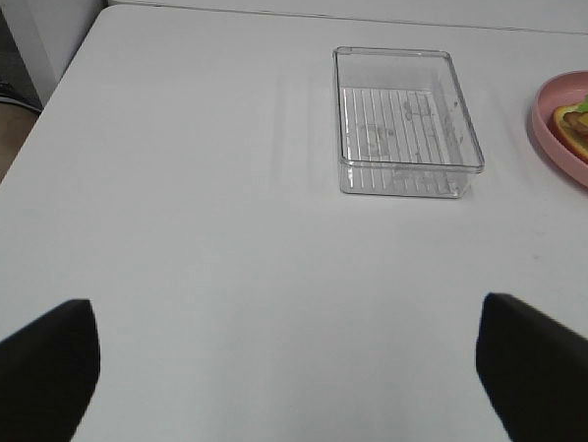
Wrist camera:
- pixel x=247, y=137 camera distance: 52 cm
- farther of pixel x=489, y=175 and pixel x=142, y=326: Pixel x=489, y=175
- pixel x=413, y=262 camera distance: 43 cm
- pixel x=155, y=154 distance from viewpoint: 50 cm
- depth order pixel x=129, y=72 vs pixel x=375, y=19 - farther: Pixel x=375, y=19
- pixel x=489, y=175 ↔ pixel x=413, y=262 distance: 15 cm
